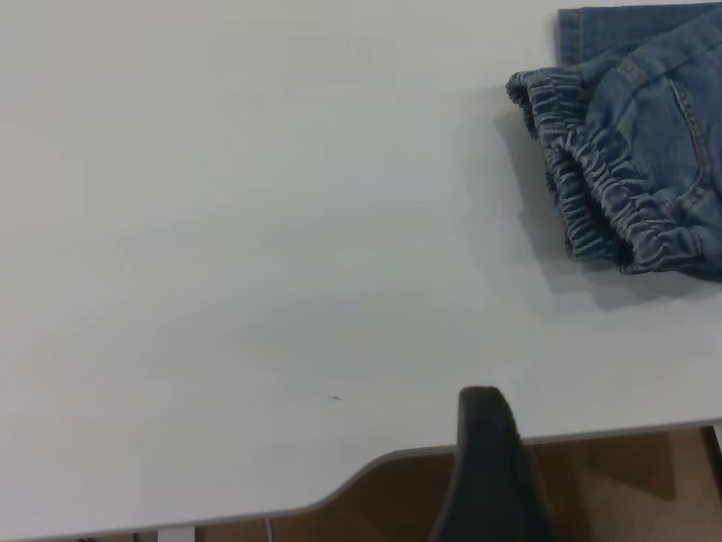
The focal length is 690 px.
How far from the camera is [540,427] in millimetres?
404

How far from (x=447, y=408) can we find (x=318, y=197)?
0.185 m

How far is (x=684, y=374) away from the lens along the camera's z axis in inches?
16.09

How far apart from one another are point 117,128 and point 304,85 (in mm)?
151

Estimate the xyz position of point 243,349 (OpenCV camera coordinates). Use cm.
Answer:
(-8.3, 4.7, 45.8)

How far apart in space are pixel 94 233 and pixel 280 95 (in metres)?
0.177

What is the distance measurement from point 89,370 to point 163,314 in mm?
59

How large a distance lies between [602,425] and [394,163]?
0.234m

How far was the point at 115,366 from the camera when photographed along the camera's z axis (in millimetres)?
464

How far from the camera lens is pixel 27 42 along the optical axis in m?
0.610

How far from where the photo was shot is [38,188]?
1.749ft

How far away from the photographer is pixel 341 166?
20.34 inches

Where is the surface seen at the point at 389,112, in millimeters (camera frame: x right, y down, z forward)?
(17, -128, 532)

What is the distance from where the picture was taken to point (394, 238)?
0.485 m

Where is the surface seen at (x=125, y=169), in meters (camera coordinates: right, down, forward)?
(-0.186, -0.083, 0.533)

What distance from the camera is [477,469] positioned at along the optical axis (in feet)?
0.317

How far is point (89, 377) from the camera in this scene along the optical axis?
462mm

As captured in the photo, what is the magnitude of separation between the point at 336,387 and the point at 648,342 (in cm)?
19.2
